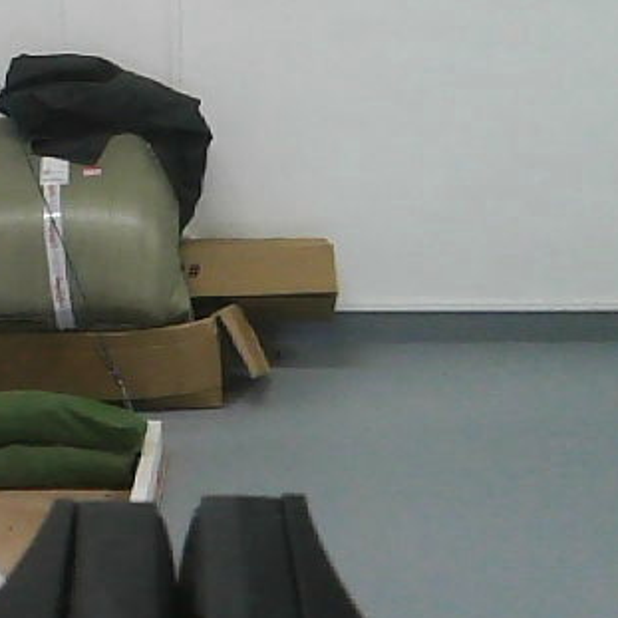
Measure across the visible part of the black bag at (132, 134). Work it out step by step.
Real size ≈ 62.3 cm
Edges: (9, 69), (204, 172)
Apparent size = sqrt((204 - 9)^2 + (172 - 69)^2) = 221 px
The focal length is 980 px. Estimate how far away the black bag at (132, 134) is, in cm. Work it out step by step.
Distance = focal length * real size / apparent size = 980 * 62.3 / 221 = 276.3 cm
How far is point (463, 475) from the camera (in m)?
2.257
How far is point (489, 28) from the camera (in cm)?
284.5
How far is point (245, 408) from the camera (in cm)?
268.2
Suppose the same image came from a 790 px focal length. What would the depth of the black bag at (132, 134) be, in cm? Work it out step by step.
Distance = focal length * real size / apparent size = 790 * 62.3 / 221 = 222.7 cm
